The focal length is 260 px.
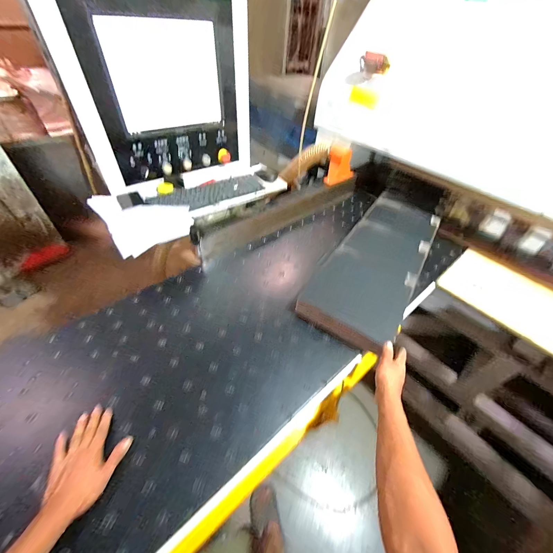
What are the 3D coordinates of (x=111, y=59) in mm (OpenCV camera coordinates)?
(-464, -608, 717)

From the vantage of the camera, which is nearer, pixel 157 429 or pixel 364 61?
pixel 157 429

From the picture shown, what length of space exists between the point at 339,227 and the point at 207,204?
561 mm

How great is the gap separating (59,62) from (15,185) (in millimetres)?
1805

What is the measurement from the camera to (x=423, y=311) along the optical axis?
189.6cm

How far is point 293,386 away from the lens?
638 mm

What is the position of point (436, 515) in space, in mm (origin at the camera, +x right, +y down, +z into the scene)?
(214, 320, 343)

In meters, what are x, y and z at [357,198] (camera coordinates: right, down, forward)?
(0.403, -0.389, 1.280)

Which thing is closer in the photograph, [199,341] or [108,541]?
[108,541]

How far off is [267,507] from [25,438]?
1052 millimetres

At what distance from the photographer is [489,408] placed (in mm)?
1333

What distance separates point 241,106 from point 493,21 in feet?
3.053

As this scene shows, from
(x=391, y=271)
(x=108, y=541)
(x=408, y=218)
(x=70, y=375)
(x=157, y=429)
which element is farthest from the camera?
(x=408, y=218)

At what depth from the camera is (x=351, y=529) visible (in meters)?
1.132

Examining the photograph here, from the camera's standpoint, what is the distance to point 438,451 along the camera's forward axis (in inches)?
53.09

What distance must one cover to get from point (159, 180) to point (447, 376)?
182.0cm

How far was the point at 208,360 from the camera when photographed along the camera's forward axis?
2.261 ft

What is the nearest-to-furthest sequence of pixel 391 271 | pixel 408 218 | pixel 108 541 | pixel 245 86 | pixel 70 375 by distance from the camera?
pixel 108 541, pixel 70 375, pixel 391 271, pixel 245 86, pixel 408 218

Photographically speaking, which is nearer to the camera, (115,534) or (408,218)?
(115,534)

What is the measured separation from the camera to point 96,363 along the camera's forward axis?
2.165 ft

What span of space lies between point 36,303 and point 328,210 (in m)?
2.133

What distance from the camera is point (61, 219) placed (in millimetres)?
2171

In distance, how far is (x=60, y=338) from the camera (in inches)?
27.57
